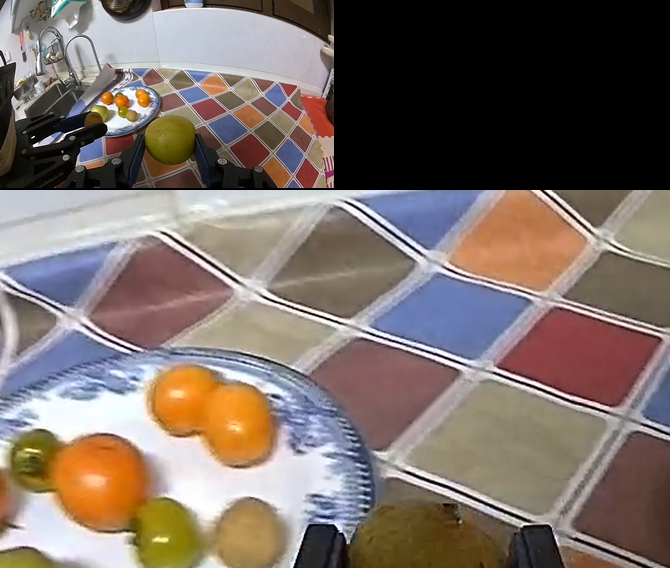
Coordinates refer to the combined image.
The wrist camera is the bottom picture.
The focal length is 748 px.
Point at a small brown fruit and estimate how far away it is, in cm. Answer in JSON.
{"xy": [249, 535], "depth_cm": 25.6}
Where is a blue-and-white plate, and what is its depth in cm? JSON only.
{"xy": [340, 438], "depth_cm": 31.0}
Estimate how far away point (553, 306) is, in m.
0.412
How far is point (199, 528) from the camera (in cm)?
26.4
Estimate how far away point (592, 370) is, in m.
0.362
